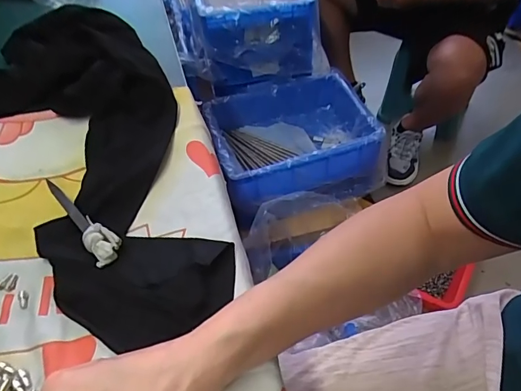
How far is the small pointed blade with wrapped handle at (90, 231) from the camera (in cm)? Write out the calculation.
Endpoints: (47, 179), (102, 267)
Actual span ≈ 8.4 cm
Span in the image = √((102 - 47)² + (267 - 179)²) = 104 px
Focal length ≈ 420 px
Depth = focal length × actual span / span in the image = 420 × 8.4 / 104 = 33.9 cm
